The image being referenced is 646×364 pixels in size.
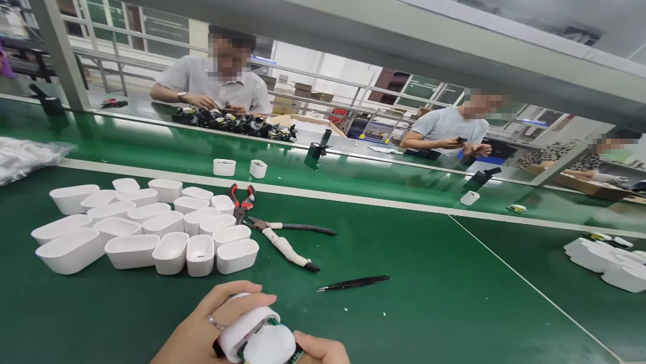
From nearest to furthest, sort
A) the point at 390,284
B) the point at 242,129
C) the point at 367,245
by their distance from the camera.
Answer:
the point at 390,284 < the point at 367,245 < the point at 242,129

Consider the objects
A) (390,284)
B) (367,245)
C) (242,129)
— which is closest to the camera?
(390,284)

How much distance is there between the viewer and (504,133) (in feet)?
25.796

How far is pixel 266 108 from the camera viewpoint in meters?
1.285

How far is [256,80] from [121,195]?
110.2cm

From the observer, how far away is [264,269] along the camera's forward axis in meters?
0.276

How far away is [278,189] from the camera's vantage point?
1.655ft

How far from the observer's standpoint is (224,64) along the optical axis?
1.060 metres

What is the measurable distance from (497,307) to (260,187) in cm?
48.1

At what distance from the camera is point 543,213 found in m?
1.821

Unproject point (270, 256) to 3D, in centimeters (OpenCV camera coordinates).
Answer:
(-7.5, 14.1, 29.8)

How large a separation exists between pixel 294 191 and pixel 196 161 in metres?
0.382

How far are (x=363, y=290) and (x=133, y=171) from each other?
0.464 metres

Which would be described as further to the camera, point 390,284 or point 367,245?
point 367,245

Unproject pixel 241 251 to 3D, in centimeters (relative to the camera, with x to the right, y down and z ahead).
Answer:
(-9.7, 11.0, 24.5)

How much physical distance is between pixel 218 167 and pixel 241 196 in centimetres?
13.3

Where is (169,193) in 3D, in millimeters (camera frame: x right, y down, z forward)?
(-245, 24, 321)

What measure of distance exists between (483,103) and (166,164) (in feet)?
5.736

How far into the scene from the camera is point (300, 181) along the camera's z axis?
1.886 feet

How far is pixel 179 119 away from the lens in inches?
30.74

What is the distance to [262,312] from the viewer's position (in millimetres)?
168

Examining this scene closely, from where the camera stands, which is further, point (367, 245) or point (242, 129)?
point (242, 129)
